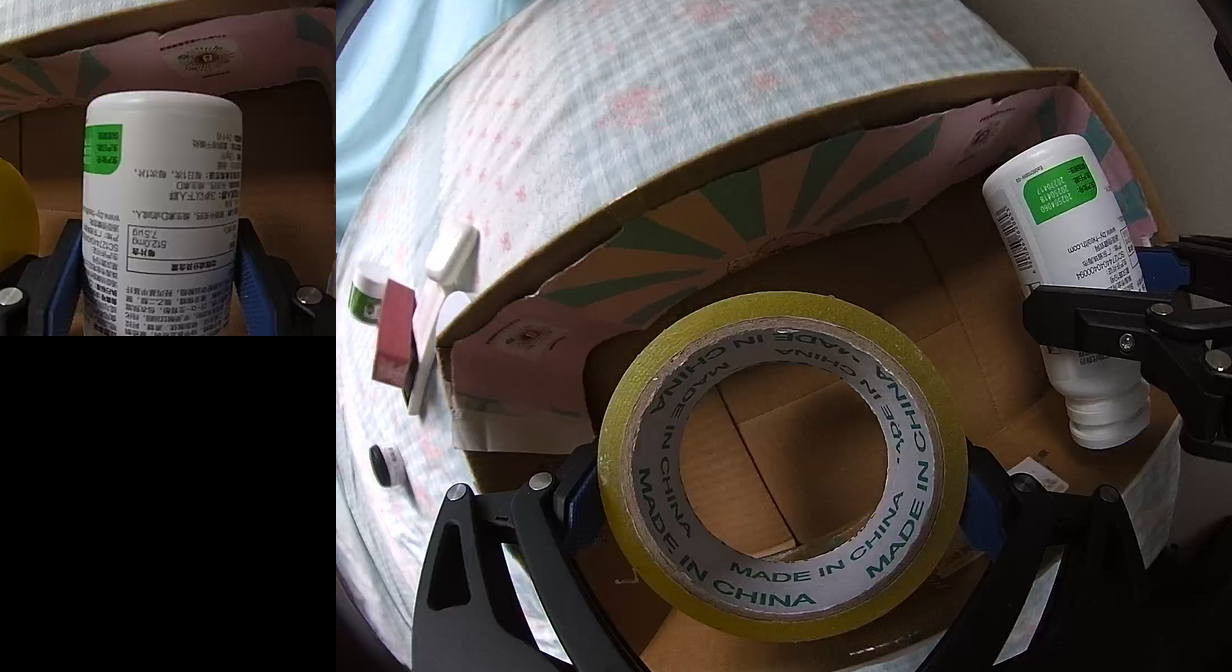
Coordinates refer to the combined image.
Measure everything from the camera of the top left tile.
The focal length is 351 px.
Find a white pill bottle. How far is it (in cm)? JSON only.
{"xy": [161, 207], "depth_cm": 8.8}
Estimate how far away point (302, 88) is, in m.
0.177
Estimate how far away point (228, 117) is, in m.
0.095
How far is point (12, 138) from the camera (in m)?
0.260
